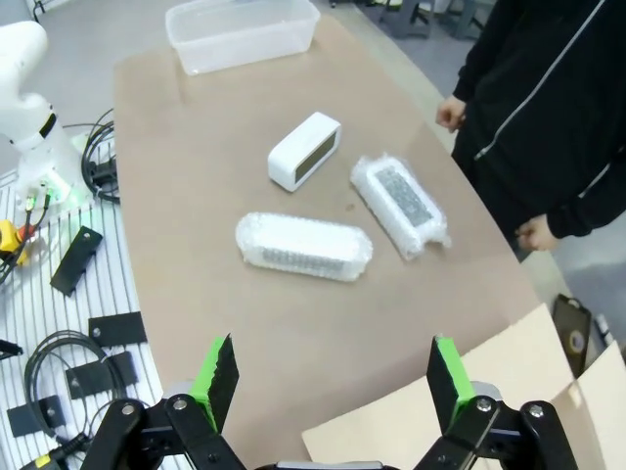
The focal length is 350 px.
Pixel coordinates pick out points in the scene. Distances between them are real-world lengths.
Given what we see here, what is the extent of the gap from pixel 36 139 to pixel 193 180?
1.222 ft

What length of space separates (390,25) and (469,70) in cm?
206.9

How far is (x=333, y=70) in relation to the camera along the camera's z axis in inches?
28.26

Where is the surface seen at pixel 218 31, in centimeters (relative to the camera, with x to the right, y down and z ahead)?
(-23.9, -53.3, 77.0)

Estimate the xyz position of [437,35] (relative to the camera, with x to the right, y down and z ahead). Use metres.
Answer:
(1.007, -1.670, 2.415)

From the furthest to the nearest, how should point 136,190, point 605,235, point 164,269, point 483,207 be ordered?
point 605,235
point 483,207
point 136,190
point 164,269

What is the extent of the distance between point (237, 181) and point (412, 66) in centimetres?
208.6

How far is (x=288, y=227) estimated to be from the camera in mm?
454

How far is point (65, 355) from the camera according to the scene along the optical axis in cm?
54.3

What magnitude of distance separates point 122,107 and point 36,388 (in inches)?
23.51

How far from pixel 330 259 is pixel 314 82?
1.429 ft

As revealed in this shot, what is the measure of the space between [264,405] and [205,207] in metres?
0.31

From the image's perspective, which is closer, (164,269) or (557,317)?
(164,269)

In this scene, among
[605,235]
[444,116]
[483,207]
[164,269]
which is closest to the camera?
[164,269]

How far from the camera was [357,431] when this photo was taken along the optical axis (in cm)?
31.3

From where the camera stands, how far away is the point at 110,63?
200.7cm

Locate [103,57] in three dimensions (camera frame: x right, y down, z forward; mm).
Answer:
(-1544, -1362, 2042)

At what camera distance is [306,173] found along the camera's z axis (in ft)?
1.86

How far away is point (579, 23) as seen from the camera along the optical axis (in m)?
0.37

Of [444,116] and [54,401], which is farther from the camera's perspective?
[444,116]

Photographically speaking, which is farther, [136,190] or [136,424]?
[136,190]

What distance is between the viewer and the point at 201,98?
0.66 metres

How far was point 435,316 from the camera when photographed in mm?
497
